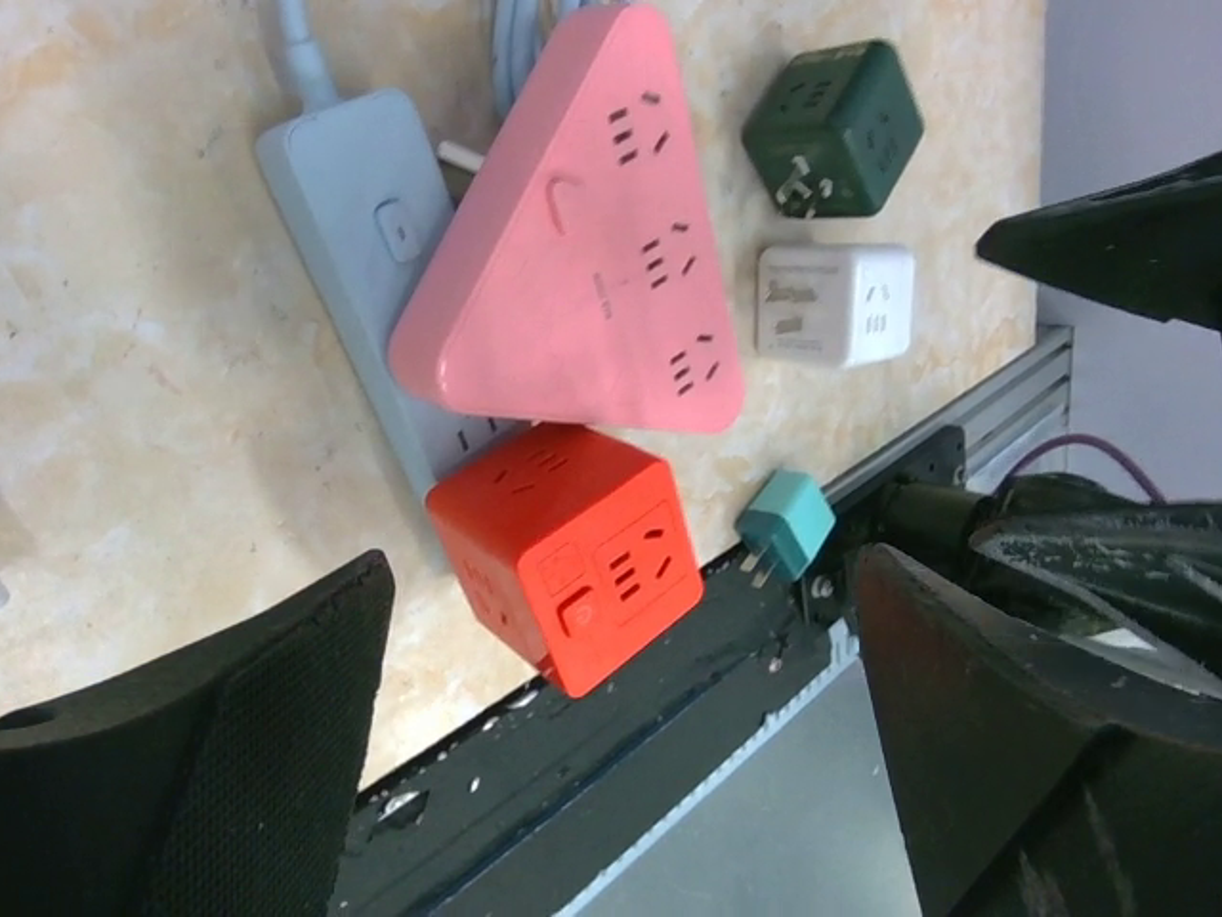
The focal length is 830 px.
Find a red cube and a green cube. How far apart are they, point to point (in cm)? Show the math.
Red cube: at (569, 545), depth ~ 24.1 cm
Green cube: at (837, 125), depth ~ 35.3 cm
Difference across the image ~ 19.9 cm
Depth difference = 35.3 - 24.1 = 11.2 cm
Straight-line distance = sqrt(difference across the image**2 + depth difference**2) = sqrt(19.9**2 + 11.2**2) = 22.8 cm
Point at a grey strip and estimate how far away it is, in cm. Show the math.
Location: (359, 230)
Opposite edges: (312, 276), (449, 217)
Span in pixels = sqrt((449 - 312)**2 + (276 - 217)**2) = 149 px
Real span ~ 4.5 cm
Depth = focal length * real span / span in pixels = 830 * 4.5 / 149 = 25.1 cm
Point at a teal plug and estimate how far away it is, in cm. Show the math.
Location: (785, 520)
Opposite edges: (749, 570), (817, 486)
Span in pixels = sqrt((817 - 749)**2 + (570 - 486)**2) = 108 px
Real span ~ 5.9 cm
Depth = focal length * real span / span in pixels = 830 * 5.9 / 108 = 45.3 cm
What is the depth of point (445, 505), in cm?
26.5
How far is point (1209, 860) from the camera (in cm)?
6.2
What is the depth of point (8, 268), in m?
0.210
